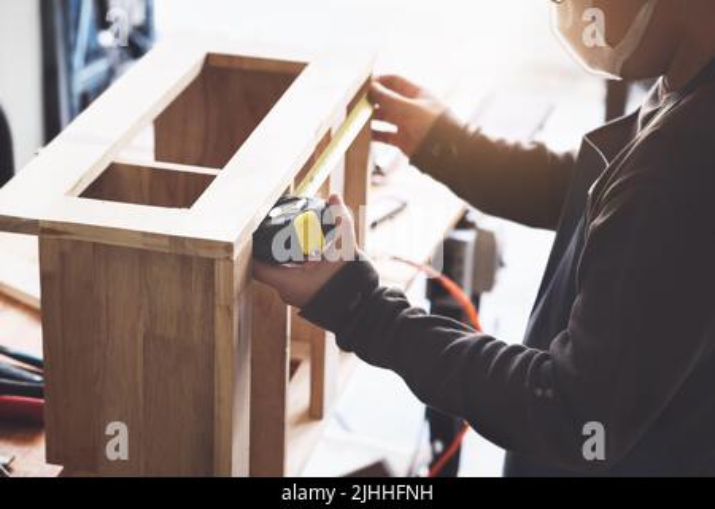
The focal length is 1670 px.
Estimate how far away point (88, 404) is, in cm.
185.0
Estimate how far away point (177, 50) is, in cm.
219.3
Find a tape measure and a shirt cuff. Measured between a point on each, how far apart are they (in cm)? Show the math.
Tape measure: pixel (304, 205), depth ≈ 180.7 cm
Shirt cuff: pixel (342, 296), depth ≈ 188.3 cm
Offset across the image ≈ 10.8 cm
Depth offset = 188.3 − 180.7 = 7.6 cm
Total distance = √(offset across the image² + depth offset²) = √(10.8² + 7.6²) = 13.2 cm
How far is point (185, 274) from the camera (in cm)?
174.7
